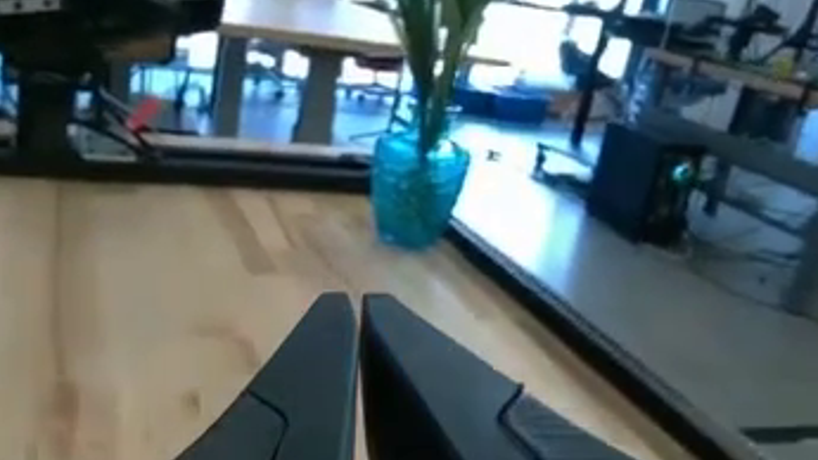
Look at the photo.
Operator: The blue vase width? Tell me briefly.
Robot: About 74 mm, judging by the image.
